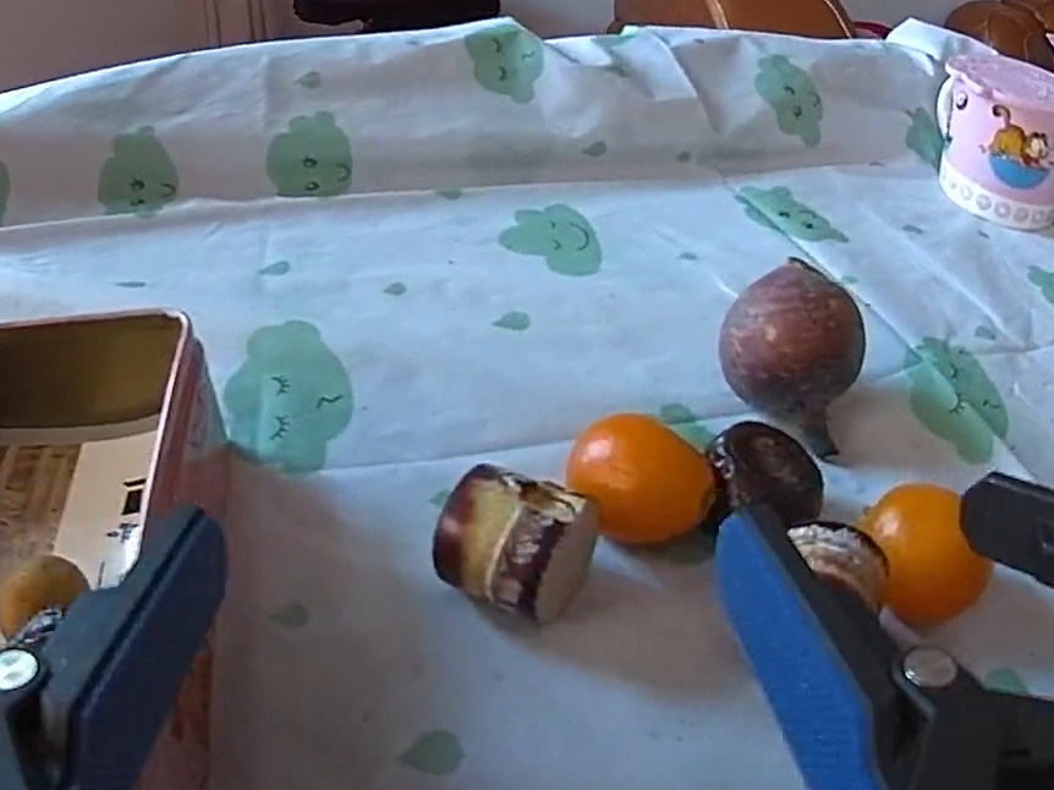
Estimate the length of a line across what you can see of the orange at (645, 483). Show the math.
Physical size ~ 3.6 cm
Opposite edges: (596, 422), (684, 532)
Size in pixels = sqrt((684 - 596)**2 + (532 - 422)**2) = 141 px
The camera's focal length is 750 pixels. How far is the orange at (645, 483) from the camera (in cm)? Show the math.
Distance = focal length * physical size / size in pixels = 750 * 3.6 / 141 = 19.1 cm
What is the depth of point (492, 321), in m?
0.279
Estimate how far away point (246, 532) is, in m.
0.193
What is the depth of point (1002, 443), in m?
0.207
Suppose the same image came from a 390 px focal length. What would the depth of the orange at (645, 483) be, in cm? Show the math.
Distance = focal length * physical size / size in pixels = 390 * 3.6 / 141 = 10.0 cm
